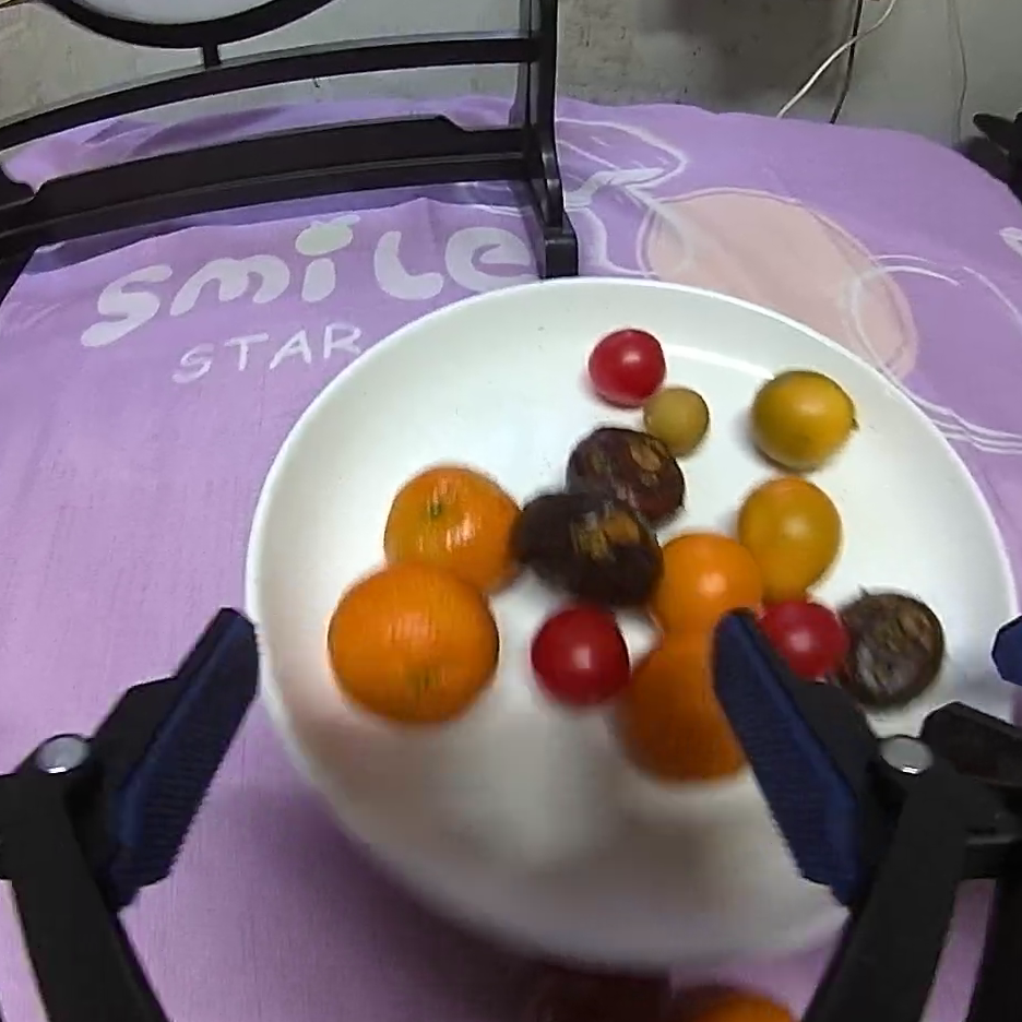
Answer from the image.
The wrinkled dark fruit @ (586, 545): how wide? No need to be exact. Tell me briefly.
Maybe 3 cm.
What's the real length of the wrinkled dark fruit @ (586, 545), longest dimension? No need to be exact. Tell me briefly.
I'd say 4 cm.
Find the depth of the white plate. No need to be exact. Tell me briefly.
The camera is 16 cm from the white plate.
